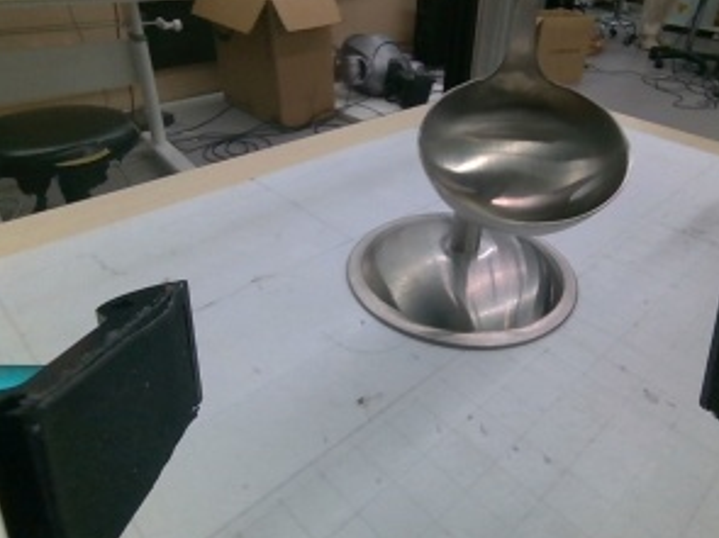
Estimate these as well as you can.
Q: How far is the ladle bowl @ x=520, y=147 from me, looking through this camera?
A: Roughly 27.1 centimeters.
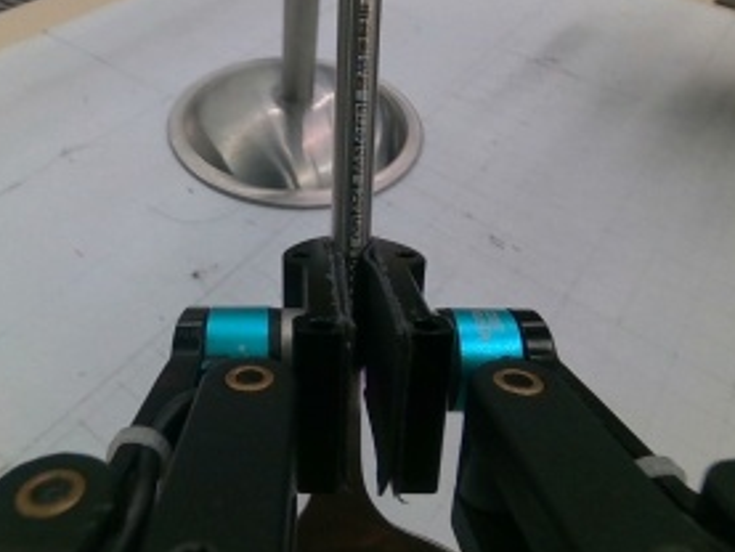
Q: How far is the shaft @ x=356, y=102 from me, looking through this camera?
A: Roughly 10.1 centimeters.
